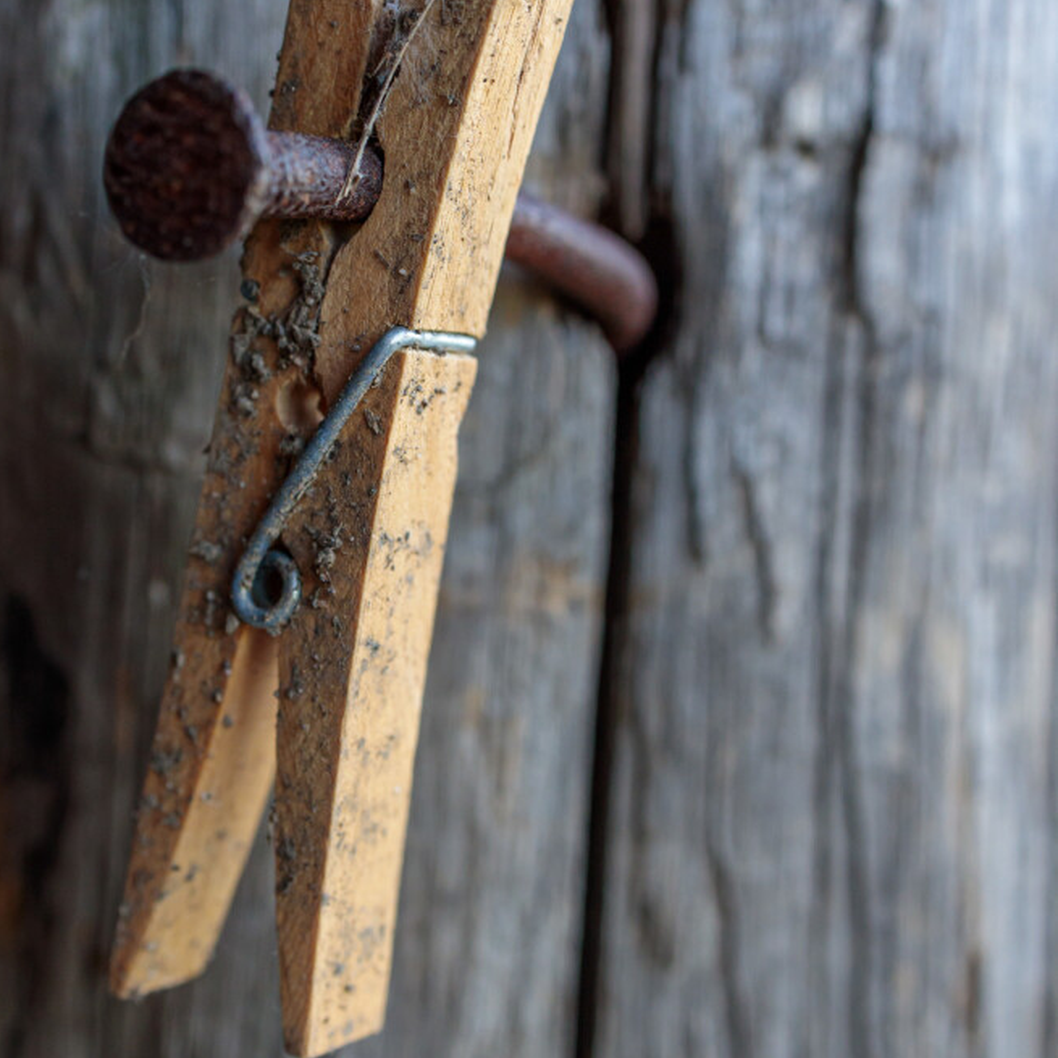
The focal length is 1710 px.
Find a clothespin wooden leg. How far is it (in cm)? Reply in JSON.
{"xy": [398, 457], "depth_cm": 10.9}
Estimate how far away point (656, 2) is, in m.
0.146
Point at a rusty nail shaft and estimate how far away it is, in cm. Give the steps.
Location: (267, 173)
Opposite edges: (110, 141), (653, 285)
Apparent size = √((653 − 110)² + (285 − 141)²) = 562 px
Actual size ≈ 3.1 cm
Distance = focal length × actual size ÷ apparent size = 1710 × 3.1 ÷ 562 = 9.4 cm
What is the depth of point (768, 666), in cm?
15.2
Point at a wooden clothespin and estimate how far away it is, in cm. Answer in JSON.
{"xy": [367, 472], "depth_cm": 10.8}
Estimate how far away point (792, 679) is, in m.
0.152
